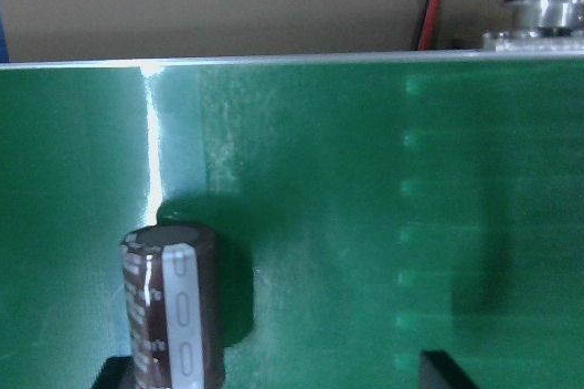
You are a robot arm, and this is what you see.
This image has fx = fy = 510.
Operator: Based on the hand-eye camera, up or down to aim at the capacitor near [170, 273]?
Robot: Up
Operator: I'd like the distance from the camera to the capacitor. Say it as you would aloud.
Robot: Fifteen centimetres
Operator: From the jaws, how far left or right is the capacitor? Say it as you would aloud.
Robot: Three centimetres left
